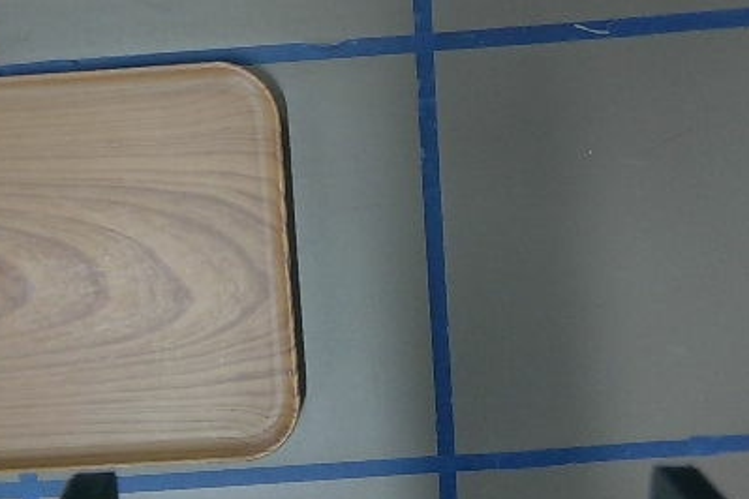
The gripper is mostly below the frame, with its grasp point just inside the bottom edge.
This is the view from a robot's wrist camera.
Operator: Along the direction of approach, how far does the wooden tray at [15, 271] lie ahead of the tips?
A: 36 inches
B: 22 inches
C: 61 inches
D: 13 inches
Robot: D
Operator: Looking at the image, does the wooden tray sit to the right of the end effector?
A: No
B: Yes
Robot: A
